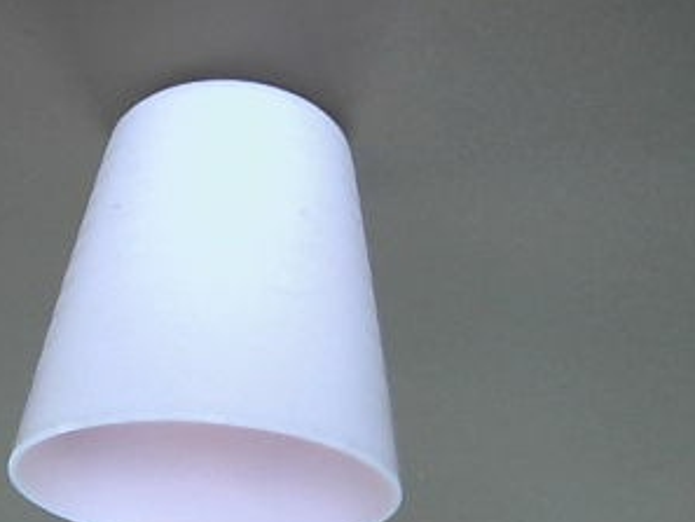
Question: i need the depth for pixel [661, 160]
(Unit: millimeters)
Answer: 263 mm

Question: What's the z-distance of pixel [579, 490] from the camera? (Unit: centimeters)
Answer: 46.8 cm

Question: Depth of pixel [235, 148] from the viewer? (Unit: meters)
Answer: 0.220 m

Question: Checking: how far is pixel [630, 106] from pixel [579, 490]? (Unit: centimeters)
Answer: 25.8 cm

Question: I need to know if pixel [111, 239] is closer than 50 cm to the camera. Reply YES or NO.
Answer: YES

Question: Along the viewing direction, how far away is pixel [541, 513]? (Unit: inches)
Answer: 19.4 in

